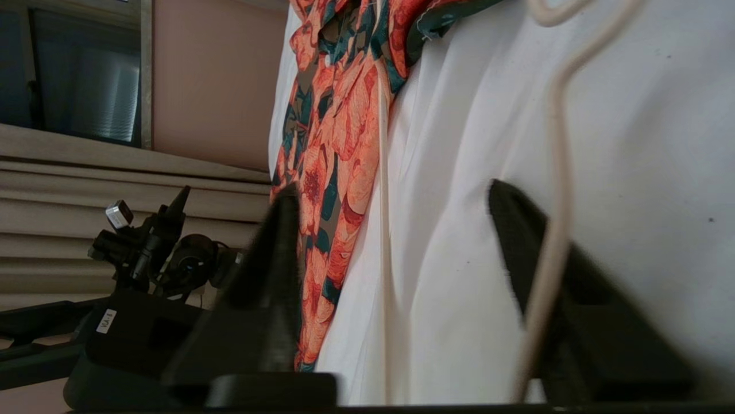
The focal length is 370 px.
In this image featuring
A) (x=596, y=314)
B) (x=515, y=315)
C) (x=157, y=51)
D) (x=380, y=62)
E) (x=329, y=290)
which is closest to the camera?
(x=596, y=314)

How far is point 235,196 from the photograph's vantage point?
1536 mm

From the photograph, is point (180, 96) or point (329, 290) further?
point (180, 96)

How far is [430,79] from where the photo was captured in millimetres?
153

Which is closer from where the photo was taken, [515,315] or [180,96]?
[515,315]

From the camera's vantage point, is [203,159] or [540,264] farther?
[203,159]

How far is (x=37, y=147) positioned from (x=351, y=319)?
1.61m

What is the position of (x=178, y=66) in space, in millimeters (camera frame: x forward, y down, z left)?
(1360, -521, 704)

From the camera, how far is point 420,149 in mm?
157

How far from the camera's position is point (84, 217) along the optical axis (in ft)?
4.52

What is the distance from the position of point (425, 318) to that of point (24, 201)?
1731mm

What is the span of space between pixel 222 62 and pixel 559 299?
1534 mm

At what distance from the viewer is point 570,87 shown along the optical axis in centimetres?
9.6

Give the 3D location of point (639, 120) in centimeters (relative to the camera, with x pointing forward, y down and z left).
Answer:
(7.9, -1.9, -5.9)

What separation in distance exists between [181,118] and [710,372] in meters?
1.61

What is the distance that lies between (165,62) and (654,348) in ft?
5.29

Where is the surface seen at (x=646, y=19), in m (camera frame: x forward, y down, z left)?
(0.080, -0.041, -0.060)

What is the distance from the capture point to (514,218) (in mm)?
91

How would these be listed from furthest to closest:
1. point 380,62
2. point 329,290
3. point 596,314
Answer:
1. point 329,290
2. point 380,62
3. point 596,314

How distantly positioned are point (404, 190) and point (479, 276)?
5.8cm

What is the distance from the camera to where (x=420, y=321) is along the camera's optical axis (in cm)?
15.1

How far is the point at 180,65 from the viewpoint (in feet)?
4.46

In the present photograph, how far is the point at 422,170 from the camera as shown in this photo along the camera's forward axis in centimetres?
15.5
